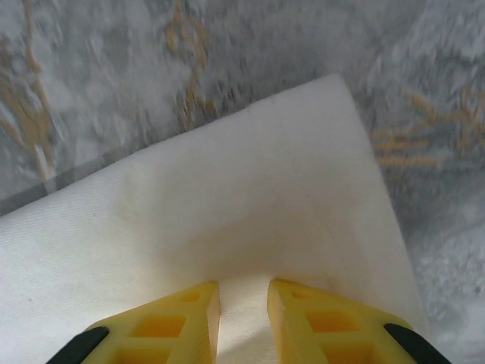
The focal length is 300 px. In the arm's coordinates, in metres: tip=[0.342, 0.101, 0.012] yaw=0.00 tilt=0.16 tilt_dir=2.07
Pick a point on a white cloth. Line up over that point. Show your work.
White cloth: at (268, 192)
Going straight down, the gripper lands at: (246, 294)
Offset right in the image ≈ 0.007 m
Offset up in the image ≈ 0.035 m
Image right, in the arm's axes = (cos(yaw), sin(yaw)) = (cos(0.00), sin(0.00)) = (1.000, 0.000)
Image up, in the arm's axes = (-sin(yaw), cos(yaw)) = (0.000, 1.000)
Move = offset right × image right + offset up × image up = 0.007 × (1.000, 0.000) + 0.035 × (0.000, 1.000) = (0.007, 0.035) m
Target = tip + move = (0.342, 0.101) + (0.007, 0.035) = (0.349, 0.136) m
Length of the move = √(0.007² + 0.035²) = 0.036 m
Lined up to begin with (within 0.02 m)? 0.036 ≥ 0.02, so no
